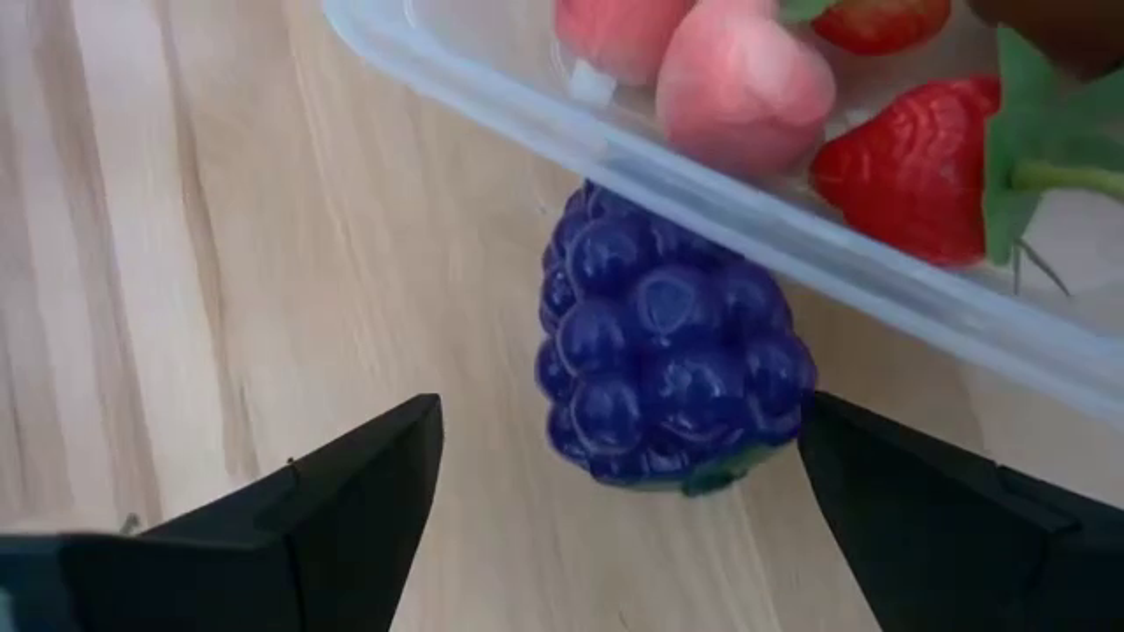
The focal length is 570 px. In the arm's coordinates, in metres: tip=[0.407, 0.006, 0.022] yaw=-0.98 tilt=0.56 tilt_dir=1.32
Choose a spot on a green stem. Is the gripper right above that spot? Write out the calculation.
Green stem: at (1037, 176)
Spot straight below the gripper: (619, 415)
Gap right in the image ≈ 0.065 m
Gap up in the image ≈ 0.037 m
Image right, in the arm's axes = (cos(yaw), sin(yaw)) = (cos(-0.98), sin(-0.98)) = (0.557, -0.830)
Image up, in the arm's axes = (-sin(yaw), cos(yaw)) = (0.830, 0.557)
Move = gap right × image right + gap up × image up = 0.065 × (0.557, -0.830) + 0.037 × (0.830, 0.557) = (0.067, -0.033) m
Target = tip + move = (0.407, 0.006) + (0.067, -0.033) = (0.474, -0.027) m
Length of the move = √(0.067² + (-0.033)²) = 0.075 m
Lined up (within 0.02 m)? 0.075 ≥ 0.02, so no
